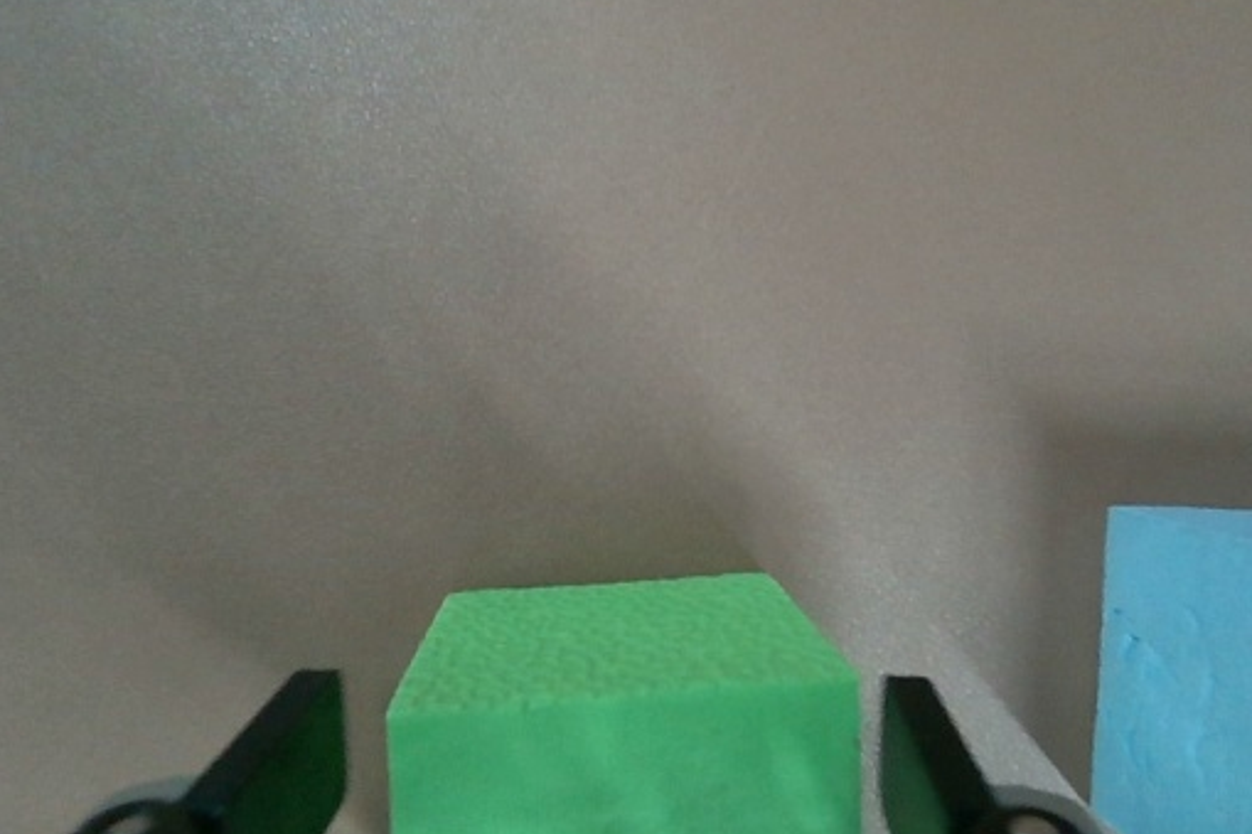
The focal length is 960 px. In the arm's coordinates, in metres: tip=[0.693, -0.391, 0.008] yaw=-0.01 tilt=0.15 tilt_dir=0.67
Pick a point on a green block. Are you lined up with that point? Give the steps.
Green block: pixel (621, 768)
Where the gripper would land: (612, 732)
Offset right in the image ~ -0.001 m
Offset up in the image ~ 0.014 m (as if seen from straight overhead; perspective puts the point's pixel below the landing spot)
Image right, in the arm's axes = (cos(yaw), sin(yaw)) = (cos(-0.01), sin(-0.01)) = (1.000, -0.010)
Image up, in the arm's axes = (-sin(yaw), cos(yaw)) = (0.010, 1.000)
Move = offset right * image right + offset up * image up = -0.001 * (1.000, -0.010) + 0.014 * (0.010, 1.000) = (-0.001, 0.014) m
New position = tip + move = (0.693, -0.391) + (-0.001, 0.014) = (0.692, -0.377) m
Length of the move = sqrt((-0.001)**2 + 0.014**2) = 0.014 m
Lined up (within 0.02 m)? 0.014 < 0.02, so yes
